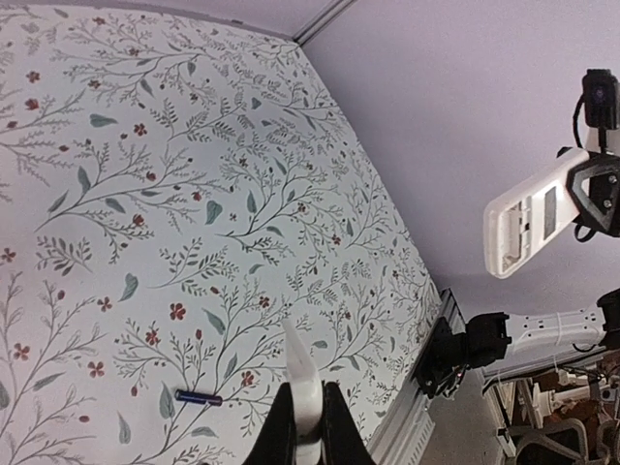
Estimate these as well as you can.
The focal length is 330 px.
The spot at pixel (278, 32) sits 70 centimeters from the camera.
Comparing the spot at pixel (541, 62) with the spot at pixel (267, 339), the nearer to the camera is the spot at pixel (267, 339).
Measured from the camera, the closer of the spot at pixel (486, 375) and the spot at pixel (152, 66) is the spot at pixel (152, 66).
The camera depth at the spot at pixel (48, 51) is 26 centimeters.
